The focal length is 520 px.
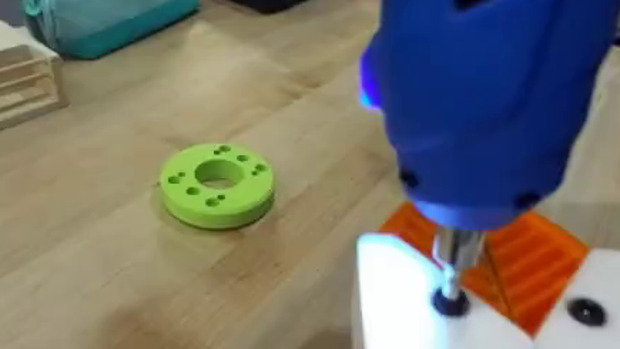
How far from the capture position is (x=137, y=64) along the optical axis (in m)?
0.573

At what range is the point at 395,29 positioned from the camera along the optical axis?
98 mm

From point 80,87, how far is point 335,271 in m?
0.325

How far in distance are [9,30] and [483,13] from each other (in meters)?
0.511

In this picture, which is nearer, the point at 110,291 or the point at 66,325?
the point at 66,325

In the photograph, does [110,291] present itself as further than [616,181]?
No

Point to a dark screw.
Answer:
(449, 305)

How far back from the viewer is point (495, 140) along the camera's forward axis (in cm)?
9.5

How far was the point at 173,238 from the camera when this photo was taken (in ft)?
1.240

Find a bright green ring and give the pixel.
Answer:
(217, 184)

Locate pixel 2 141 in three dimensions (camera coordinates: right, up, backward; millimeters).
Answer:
(-253, 27, -441)

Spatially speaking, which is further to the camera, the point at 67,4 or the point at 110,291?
the point at 67,4

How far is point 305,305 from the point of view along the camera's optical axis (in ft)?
1.135

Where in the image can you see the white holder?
[404, 336]

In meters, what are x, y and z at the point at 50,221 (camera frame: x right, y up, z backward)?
(-0.184, -0.033, -0.378)

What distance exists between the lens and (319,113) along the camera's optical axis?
1.789ft

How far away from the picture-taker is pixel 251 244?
1.259 ft

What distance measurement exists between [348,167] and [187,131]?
152mm

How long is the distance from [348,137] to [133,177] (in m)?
0.205

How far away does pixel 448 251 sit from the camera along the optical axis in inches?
4.43
